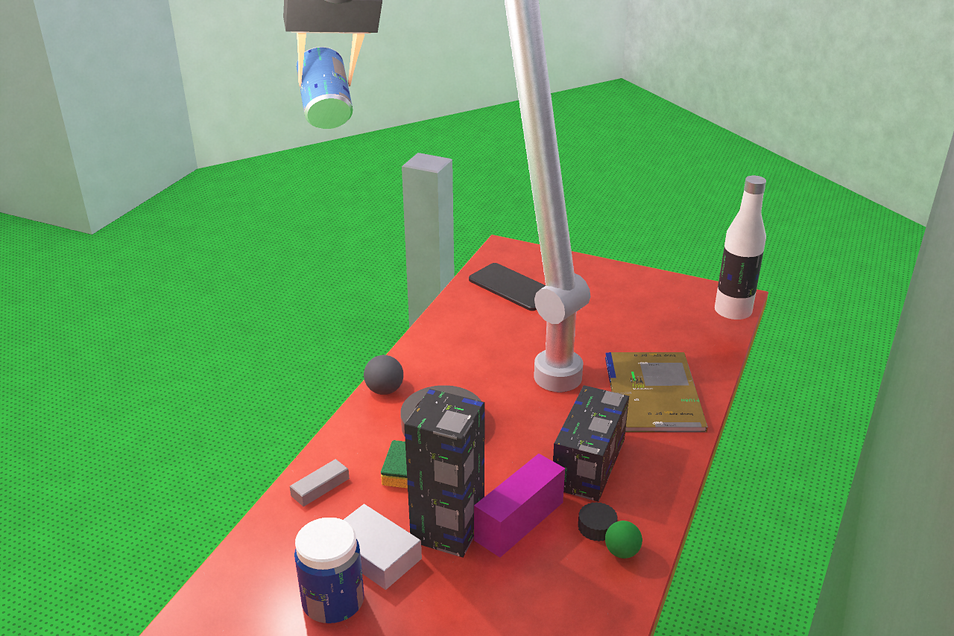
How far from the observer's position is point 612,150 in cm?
422.4

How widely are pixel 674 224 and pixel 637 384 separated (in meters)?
2.37

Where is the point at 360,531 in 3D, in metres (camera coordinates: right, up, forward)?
(-0.135, -0.247, 1.117)

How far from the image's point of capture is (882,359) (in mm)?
2926

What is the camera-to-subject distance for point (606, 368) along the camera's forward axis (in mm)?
1435

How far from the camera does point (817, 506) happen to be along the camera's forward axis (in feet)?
7.90

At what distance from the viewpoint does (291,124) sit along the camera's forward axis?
4.19m

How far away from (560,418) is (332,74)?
2.057ft

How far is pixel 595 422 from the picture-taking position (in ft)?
3.97

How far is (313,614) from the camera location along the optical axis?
103.9 cm

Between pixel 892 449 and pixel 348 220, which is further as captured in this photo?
pixel 348 220

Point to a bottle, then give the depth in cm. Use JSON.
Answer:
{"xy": [742, 255], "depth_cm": 148.1}

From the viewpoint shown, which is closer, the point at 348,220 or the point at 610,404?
the point at 610,404

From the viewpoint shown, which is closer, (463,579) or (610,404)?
(463,579)

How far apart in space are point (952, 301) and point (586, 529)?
475 millimetres

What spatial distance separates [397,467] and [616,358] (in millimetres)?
401

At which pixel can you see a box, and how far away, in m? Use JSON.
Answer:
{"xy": [383, 547], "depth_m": 1.097}

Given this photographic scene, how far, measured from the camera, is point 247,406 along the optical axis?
2.74 m

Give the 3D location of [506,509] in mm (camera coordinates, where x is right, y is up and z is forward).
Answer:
(34, -221, 1111)
